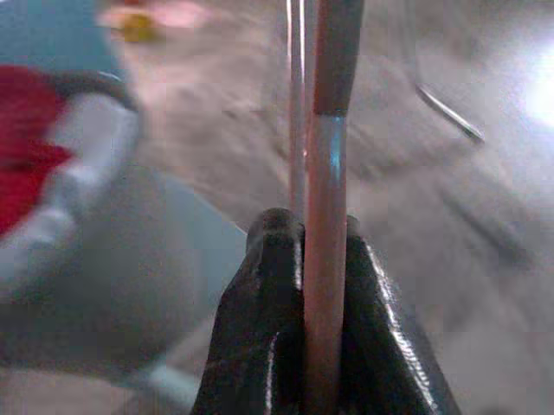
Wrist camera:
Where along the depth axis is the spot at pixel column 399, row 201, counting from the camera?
92 cm.

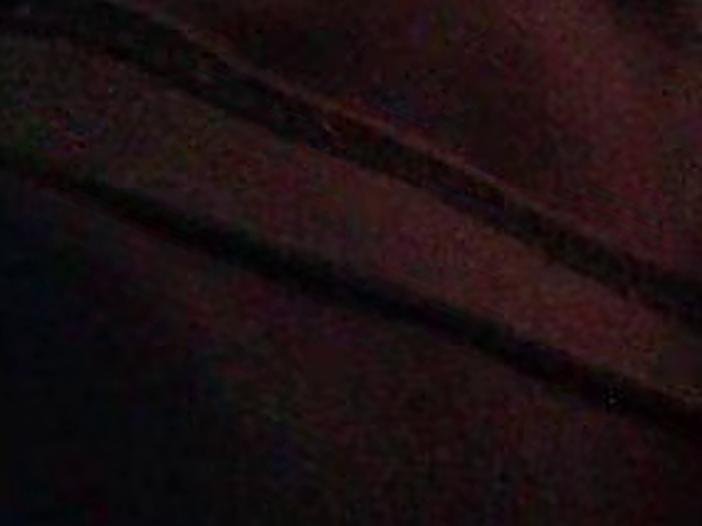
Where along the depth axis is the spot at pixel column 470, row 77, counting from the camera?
8 cm.

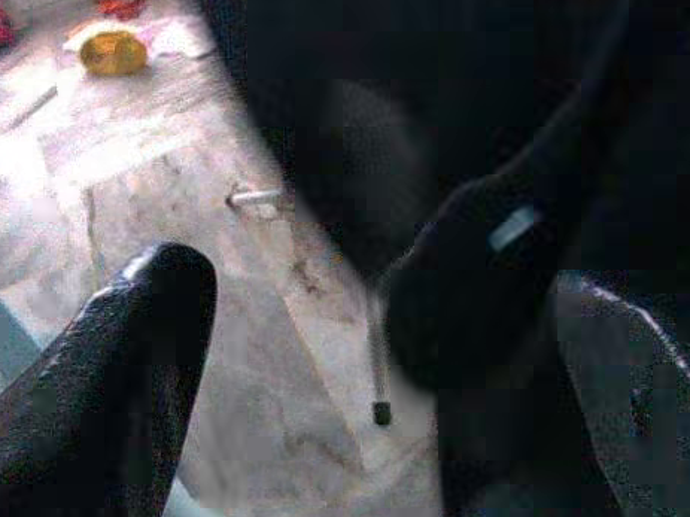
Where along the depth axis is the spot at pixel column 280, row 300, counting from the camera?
107 cm.

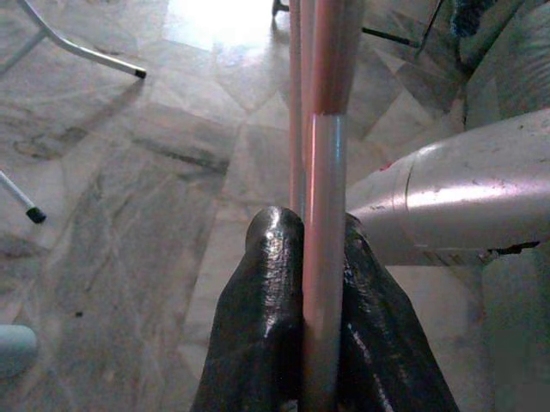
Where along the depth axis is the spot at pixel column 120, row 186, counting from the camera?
84 cm.

